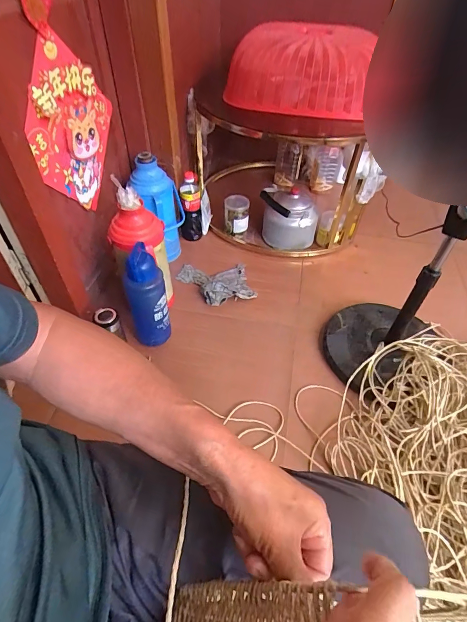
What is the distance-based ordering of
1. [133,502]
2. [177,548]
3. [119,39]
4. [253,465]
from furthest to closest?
[119,39], [133,502], [177,548], [253,465]

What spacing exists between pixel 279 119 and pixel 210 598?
121.1cm

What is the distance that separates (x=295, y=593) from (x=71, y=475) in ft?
0.814

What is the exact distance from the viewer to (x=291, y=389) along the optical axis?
0.946 meters

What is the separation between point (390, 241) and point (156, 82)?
3.214ft

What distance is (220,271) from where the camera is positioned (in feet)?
4.236

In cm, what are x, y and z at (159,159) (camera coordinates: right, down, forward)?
(-24.2, -49.4, 113.4)

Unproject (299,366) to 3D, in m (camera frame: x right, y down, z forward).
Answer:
(0.187, 0.157, 0.993)

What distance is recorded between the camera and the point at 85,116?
856 mm

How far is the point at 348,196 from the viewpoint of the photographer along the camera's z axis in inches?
48.99

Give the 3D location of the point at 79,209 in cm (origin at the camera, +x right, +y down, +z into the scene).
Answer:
(-41.5, -27.5, 93.8)

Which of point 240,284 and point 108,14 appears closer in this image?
point 108,14

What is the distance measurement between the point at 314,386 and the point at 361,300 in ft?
1.183

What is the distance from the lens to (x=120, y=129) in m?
1.022

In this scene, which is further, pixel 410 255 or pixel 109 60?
pixel 410 255

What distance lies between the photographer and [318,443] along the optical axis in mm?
850

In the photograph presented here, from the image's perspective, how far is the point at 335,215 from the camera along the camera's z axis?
131.0 centimetres

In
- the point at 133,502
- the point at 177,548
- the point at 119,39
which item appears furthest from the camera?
the point at 119,39

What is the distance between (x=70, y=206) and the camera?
2.957ft

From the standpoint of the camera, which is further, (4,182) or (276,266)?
(276,266)

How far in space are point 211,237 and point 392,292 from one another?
0.687 meters

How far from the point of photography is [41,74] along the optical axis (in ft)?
2.312

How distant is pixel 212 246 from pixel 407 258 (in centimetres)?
71.6
